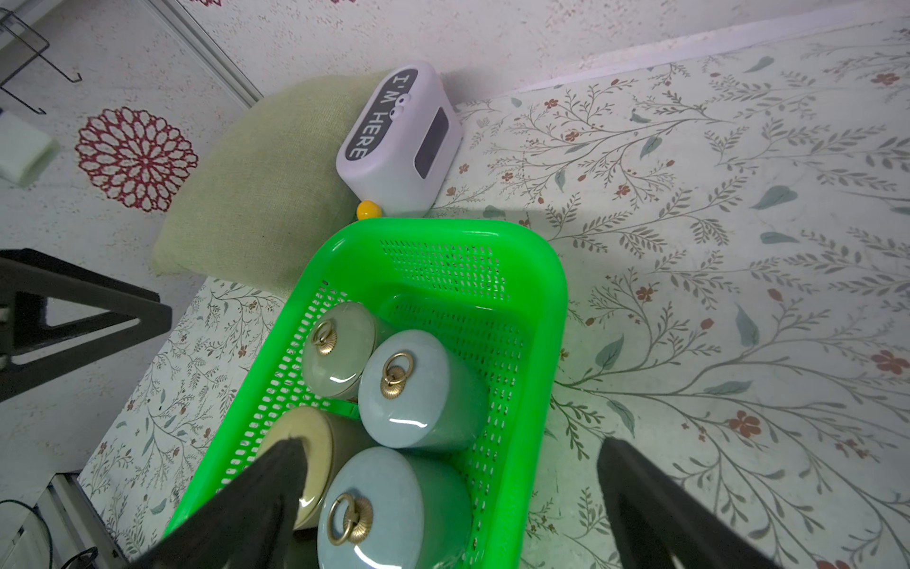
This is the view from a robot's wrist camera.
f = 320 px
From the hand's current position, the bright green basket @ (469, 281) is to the right.
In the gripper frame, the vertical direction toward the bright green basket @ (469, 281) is down.
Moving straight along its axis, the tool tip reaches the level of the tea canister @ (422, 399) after 99 mm.
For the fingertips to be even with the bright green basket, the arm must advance 225 mm.
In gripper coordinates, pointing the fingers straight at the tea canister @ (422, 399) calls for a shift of 22 mm to the left and 80 mm down.
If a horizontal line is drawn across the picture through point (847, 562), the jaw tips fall above it.
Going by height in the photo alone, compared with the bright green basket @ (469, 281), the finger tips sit lower.
